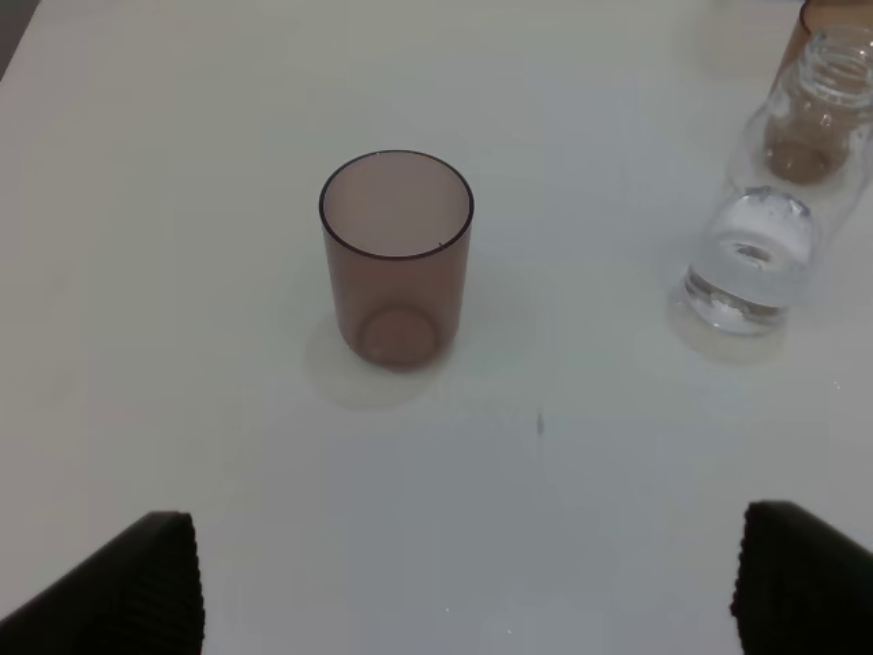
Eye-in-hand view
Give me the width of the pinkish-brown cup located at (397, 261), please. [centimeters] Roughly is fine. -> 6 centimeters
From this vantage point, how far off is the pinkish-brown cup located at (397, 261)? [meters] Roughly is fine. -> 0.33 meters
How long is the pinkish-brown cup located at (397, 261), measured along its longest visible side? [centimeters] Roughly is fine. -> 11 centimeters
